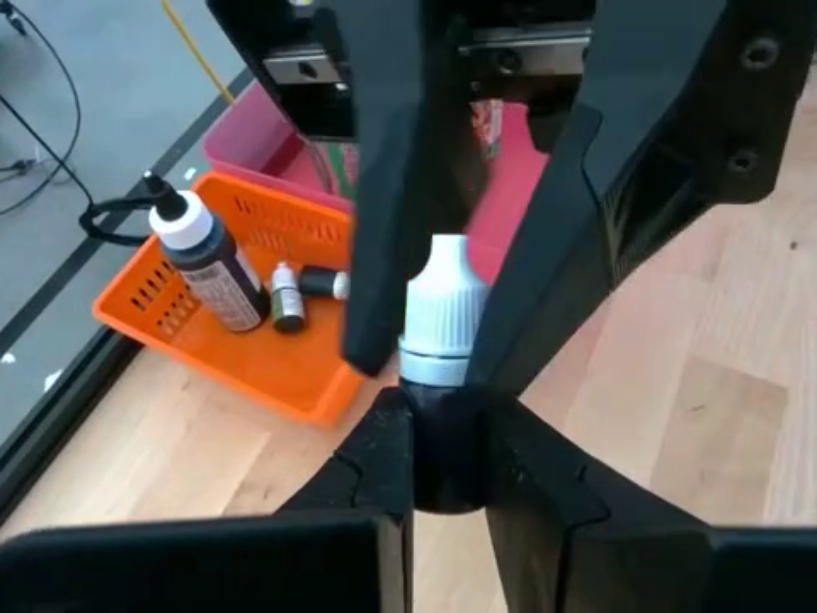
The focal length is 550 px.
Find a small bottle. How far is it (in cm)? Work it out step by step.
Position in the image: (199, 247)
Edge pixels: (177, 268), (227, 230)
Size in the image = sqrt((227 - 177)^2 + (268 - 230)^2) = 63 px
Actual size: about 3.2 cm
Depth = focal length * actual size / size in the image = 550 * 3.2 / 63 = 27.9 cm
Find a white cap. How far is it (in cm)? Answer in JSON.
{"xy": [446, 290], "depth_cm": 9.3}
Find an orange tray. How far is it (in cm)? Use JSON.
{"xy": [283, 368], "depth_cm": 32.6}
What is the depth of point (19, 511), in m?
0.307
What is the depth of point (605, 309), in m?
0.315
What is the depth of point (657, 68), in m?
0.087
